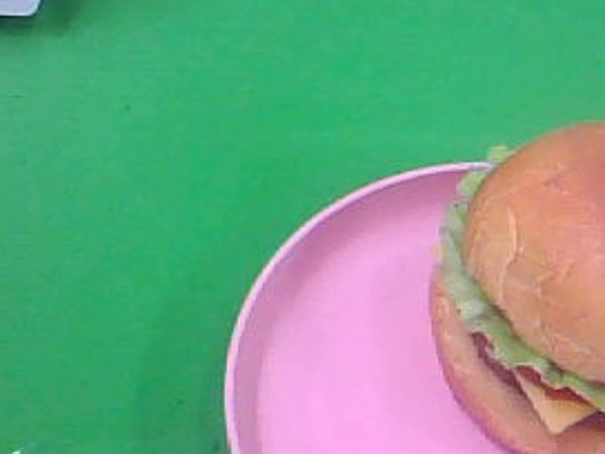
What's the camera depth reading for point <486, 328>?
Approximately 35.5 centimeters.
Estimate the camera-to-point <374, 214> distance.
I'd say 43.6 centimeters.
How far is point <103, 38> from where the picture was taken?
The camera is 52.2 centimeters from point <103, 38>.
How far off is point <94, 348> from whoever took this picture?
The camera is 41.4 centimeters from point <94, 348>.
